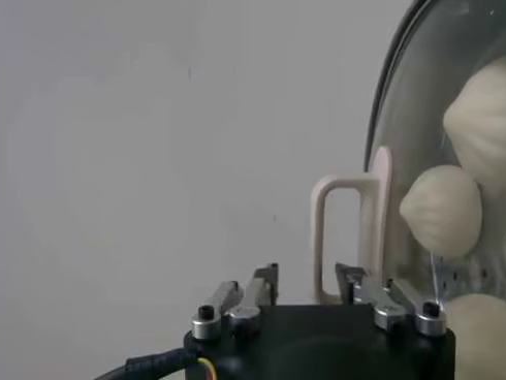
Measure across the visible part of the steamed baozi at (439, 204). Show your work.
Real size ≈ 6.6 cm
Endpoints: (416, 180), (476, 241)
Size in the image = √((476 - 416)² + (241 - 180)²) = 86 px
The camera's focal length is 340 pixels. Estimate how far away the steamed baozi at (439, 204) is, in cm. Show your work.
Distance = focal length × real size / size in the image = 340 × 6.6 / 86 = 26.1 cm
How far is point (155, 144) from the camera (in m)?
0.524
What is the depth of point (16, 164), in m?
0.520
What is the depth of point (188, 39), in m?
0.496
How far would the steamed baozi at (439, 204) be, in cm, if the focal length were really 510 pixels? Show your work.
Distance = focal length × real size / size in the image = 510 × 6.6 / 86 = 39.1 cm
